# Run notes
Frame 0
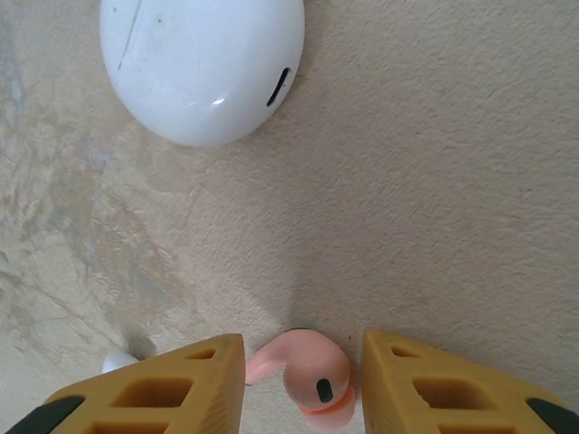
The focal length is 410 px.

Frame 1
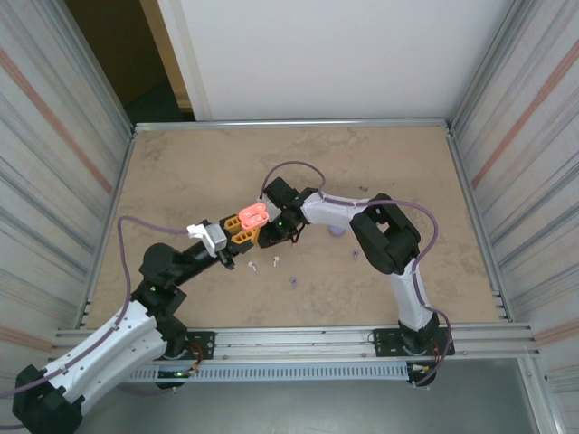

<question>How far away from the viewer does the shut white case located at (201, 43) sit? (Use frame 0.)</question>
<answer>Approx. 0.079 m.</answer>
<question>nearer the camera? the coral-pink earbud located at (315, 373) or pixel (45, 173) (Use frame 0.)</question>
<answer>The coral-pink earbud located at (315, 373).</answer>
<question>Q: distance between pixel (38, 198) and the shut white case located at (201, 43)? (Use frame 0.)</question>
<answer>Approx. 0.112 m.</answer>
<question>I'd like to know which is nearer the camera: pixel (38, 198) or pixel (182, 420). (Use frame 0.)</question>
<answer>Pixel (182, 420).</answer>
